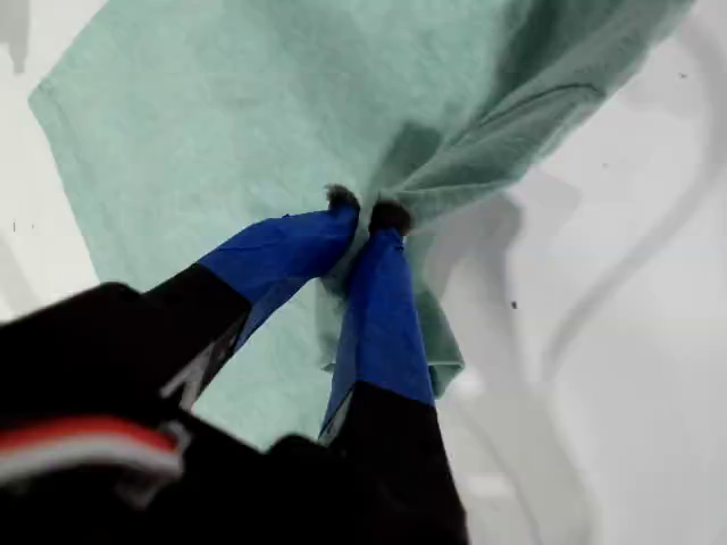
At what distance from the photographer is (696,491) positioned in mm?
202

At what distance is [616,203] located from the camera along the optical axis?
195 millimetres

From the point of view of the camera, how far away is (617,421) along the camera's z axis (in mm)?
212

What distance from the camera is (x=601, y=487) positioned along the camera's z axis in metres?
0.221

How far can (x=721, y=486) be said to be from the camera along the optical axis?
0.645 ft

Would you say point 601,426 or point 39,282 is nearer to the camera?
point 601,426

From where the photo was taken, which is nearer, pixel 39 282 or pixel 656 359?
pixel 656 359

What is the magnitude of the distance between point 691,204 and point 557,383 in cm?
8.1

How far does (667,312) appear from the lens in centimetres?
19.6

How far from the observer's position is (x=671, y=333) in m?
0.197

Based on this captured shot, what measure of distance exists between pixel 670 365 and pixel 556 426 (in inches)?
1.94

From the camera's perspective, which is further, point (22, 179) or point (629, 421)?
point (22, 179)

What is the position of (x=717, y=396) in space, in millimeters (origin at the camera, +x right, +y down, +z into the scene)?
(122, 43, 193)

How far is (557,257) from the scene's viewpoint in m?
0.209

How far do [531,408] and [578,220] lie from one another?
0.257ft

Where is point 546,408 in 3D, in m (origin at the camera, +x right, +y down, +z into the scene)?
(0.075, 0.054, 0.224)

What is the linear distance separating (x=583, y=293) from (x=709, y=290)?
3.9cm

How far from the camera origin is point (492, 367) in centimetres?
23.1

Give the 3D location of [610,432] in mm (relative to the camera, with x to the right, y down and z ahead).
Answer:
(95, 61, 214)

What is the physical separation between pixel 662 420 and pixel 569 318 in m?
0.048

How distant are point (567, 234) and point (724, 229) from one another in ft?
0.157
